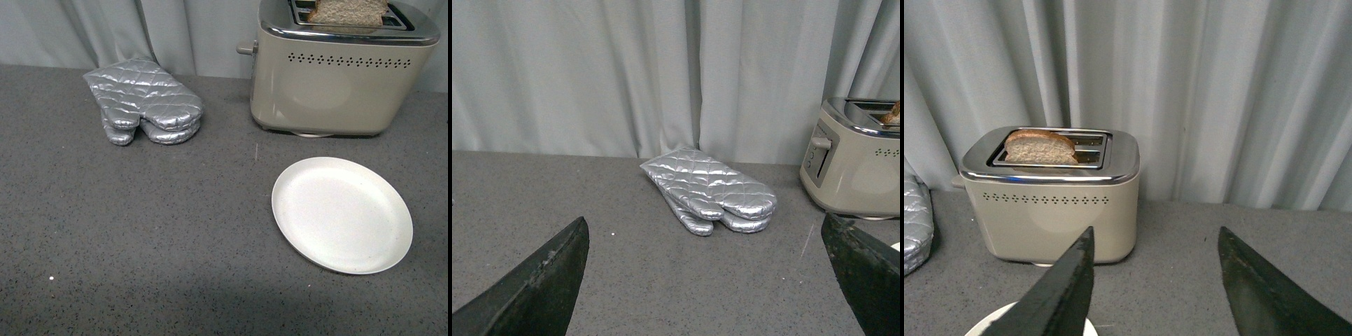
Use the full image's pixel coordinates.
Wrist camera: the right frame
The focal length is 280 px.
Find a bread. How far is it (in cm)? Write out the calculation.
Position in the image: (1039, 148)
Opposite edges: (1005, 145), (1074, 148)
Span in the image = sqrt((1074 - 1005)^2 + (148 - 145)^2) = 69 px
Actual span ≈ 9.0 cm
Distance = focal length * actual span / span in the image = 280 * 9.0 / 69 = 36.5 cm
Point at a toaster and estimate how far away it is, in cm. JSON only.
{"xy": [1054, 203], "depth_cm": 37.6}
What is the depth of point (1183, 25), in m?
0.459
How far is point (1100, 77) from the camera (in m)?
0.523
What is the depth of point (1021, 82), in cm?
51.1
